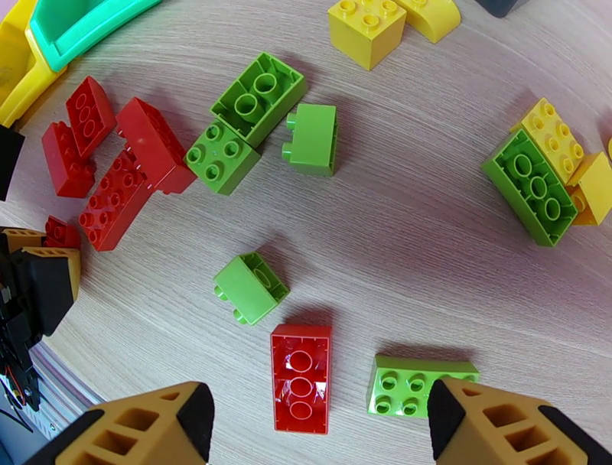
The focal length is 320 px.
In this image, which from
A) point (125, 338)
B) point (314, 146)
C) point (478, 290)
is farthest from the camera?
point (125, 338)

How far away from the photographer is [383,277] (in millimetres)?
179

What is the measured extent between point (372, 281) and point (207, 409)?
0.118 meters

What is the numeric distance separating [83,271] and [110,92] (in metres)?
0.145

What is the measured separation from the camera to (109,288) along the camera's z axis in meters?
0.199

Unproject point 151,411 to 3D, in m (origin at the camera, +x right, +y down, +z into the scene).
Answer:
(-0.044, 0.045, 0.067)

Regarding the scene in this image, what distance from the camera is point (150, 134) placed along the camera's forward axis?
0.521 ft

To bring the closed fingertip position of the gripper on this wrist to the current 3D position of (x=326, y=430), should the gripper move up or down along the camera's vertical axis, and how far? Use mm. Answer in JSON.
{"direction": "down", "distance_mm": 59}

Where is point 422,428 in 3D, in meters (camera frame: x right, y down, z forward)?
(0.072, 0.126, 0.180)

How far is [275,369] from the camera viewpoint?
0.163 metres

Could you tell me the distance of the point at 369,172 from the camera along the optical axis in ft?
0.584

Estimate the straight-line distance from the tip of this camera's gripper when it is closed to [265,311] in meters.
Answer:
0.071

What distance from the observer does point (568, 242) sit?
165 millimetres

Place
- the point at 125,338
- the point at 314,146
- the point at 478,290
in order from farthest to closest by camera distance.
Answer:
1. the point at 125,338
2. the point at 478,290
3. the point at 314,146

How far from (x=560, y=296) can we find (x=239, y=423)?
239 millimetres

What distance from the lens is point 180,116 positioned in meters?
0.188

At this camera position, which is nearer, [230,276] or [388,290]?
[230,276]

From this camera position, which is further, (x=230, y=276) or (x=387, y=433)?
(x=387, y=433)

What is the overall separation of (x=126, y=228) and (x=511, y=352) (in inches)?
10.76

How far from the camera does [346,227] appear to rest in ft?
0.592

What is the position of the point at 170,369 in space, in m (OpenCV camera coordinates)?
(-0.103, 0.091, 0.196)

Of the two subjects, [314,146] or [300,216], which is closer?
[314,146]

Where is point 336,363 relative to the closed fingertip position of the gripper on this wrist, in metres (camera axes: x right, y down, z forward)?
(0.010, 0.025, 0.094)

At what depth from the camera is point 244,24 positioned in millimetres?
182

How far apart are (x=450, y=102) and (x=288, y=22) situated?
120mm

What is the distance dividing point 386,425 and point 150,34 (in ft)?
1.121

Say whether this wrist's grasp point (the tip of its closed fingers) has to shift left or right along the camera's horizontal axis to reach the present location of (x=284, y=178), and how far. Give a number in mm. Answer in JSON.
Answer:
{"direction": "left", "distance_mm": 20}
